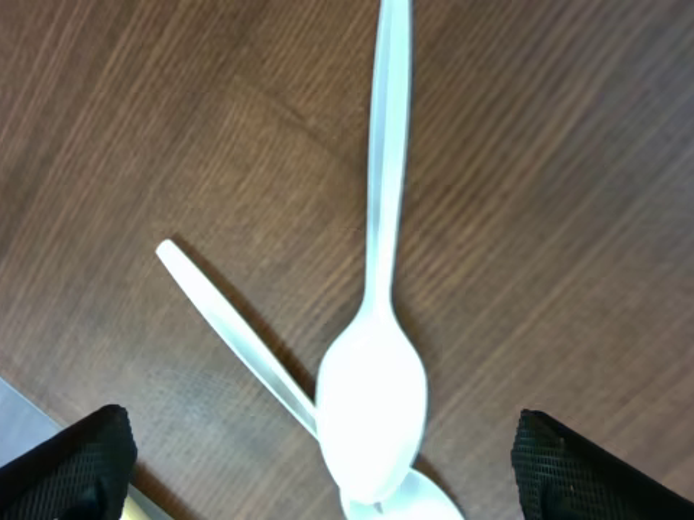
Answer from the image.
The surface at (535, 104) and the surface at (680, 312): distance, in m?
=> Roughly 0.079 m in a straight line.
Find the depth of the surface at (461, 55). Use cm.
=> That's 14.9 cm.
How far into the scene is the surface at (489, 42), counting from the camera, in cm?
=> 14.7 cm.
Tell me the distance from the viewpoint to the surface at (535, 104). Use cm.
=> 14.7 cm.
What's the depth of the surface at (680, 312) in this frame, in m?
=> About 0.150 m.
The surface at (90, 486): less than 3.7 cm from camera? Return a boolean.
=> false
